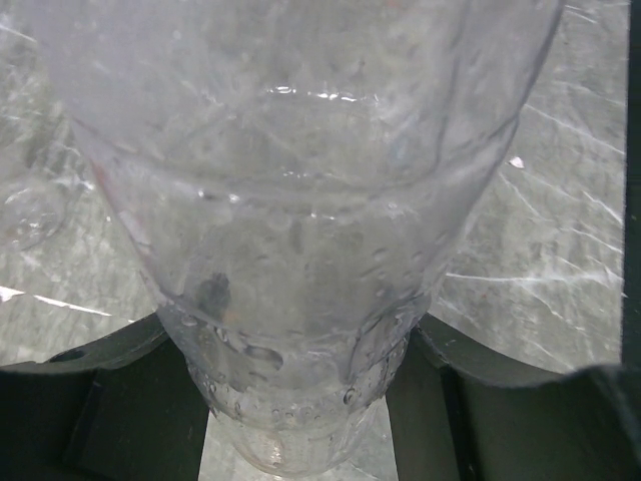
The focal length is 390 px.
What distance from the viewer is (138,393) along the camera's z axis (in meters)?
0.079

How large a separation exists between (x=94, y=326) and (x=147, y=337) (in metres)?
0.220

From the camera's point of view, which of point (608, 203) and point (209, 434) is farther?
point (608, 203)

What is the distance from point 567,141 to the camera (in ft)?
0.925

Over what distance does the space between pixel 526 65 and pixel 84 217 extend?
0.366 metres

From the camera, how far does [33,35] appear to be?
1.189 ft

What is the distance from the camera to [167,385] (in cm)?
9.4

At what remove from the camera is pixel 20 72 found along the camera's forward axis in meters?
0.350

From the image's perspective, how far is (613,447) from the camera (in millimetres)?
37

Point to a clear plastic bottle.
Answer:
[300, 200]

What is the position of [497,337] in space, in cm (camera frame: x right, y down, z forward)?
(11.3, 6.0, 24.6)

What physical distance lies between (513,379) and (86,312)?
0.955 ft

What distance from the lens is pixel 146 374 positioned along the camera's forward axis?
3.26 inches

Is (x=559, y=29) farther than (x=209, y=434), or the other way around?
(x=559, y=29)

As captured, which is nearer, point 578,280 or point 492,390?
point 492,390

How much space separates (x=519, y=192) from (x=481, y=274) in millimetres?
66

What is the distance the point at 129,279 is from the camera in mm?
280

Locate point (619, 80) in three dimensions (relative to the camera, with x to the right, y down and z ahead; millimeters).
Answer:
(227, -123, 294)
